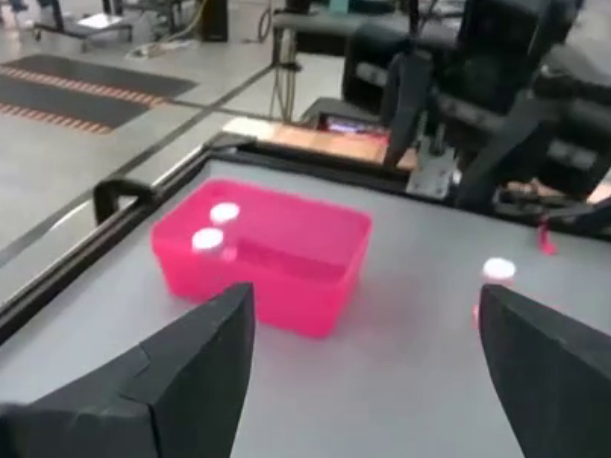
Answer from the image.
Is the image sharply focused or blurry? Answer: The image is rather blurry, with soft edges and little fine detail.
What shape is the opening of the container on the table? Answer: The opening of the container is roughly rectangular.
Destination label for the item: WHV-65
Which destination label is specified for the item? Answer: WHV-65
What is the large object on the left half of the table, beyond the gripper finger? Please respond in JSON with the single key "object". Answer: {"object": "pink bin"}
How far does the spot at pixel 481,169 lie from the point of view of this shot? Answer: ~11.2 inches.
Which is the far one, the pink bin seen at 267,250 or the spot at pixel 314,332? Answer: The pink bin seen at 267,250.
